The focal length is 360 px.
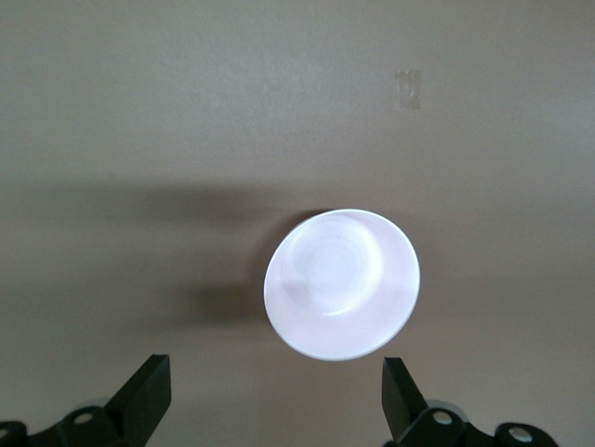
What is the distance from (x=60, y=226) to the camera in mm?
271

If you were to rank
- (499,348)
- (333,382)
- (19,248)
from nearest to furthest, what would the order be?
(19,248), (333,382), (499,348)

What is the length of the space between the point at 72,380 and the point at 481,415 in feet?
1.327

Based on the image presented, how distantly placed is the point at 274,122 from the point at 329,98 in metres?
0.047

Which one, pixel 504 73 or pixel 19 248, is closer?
pixel 19 248

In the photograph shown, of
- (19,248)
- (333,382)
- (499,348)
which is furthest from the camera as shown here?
(499,348)

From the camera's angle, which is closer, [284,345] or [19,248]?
[19,248]

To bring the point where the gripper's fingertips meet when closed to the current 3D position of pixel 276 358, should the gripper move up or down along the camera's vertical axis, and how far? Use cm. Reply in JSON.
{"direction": "down", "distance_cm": 5.8}

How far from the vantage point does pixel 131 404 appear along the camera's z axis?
0.116 meters

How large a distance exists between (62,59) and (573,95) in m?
0.408

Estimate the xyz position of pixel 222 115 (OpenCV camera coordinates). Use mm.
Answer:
(-58, -84, 271)

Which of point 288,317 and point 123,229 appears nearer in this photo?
point 123,229

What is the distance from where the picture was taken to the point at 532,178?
32.7 centimetres

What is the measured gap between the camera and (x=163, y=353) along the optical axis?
1.016 feet

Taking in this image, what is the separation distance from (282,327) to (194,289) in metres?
0.079

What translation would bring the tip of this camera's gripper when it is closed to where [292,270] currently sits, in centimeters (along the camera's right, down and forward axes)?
(0.4, -2.6, 14.1)

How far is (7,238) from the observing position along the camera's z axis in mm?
267

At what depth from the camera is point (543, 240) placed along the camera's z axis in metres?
0.346

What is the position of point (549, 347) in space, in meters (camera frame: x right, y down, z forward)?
(0.266, 0.128, 0.381)

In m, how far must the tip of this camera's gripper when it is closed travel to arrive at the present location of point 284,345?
0.170

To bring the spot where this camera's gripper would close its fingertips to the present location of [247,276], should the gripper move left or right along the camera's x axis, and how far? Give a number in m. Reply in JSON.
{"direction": "left", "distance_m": 0.034}

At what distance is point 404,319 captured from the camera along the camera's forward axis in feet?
0.992

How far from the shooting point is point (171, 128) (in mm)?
267

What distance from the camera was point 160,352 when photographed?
309 mm

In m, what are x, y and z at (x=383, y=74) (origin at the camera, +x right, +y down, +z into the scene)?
(0.065, -0.121, 0.283)

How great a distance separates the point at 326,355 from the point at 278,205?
5.17 inches

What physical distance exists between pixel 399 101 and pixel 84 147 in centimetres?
24.3
